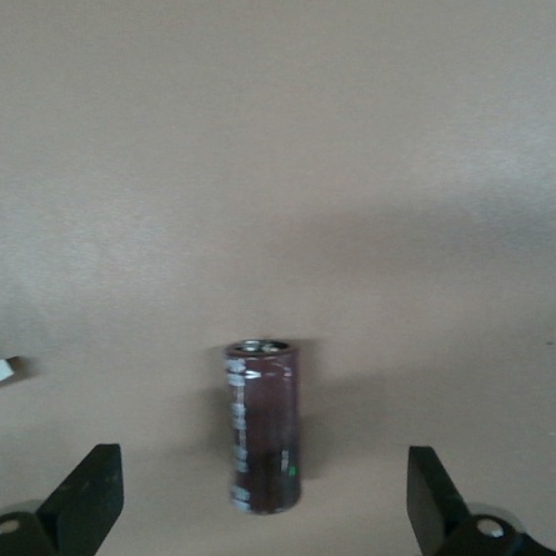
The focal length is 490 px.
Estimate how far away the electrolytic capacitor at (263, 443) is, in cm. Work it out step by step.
Actual span: about 6.5 cm
Opposite edges: (260, 339), (266, 513)
Span in pixels = sqrt((266 - 260)^2 + (513 - 339)^2) = 174 px
Depth = focal length * actual span / span in pixels = 490 * 6.5 / 174 = 18.3 cm
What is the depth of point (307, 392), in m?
0.206
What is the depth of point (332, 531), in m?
0.212
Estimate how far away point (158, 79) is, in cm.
19.5
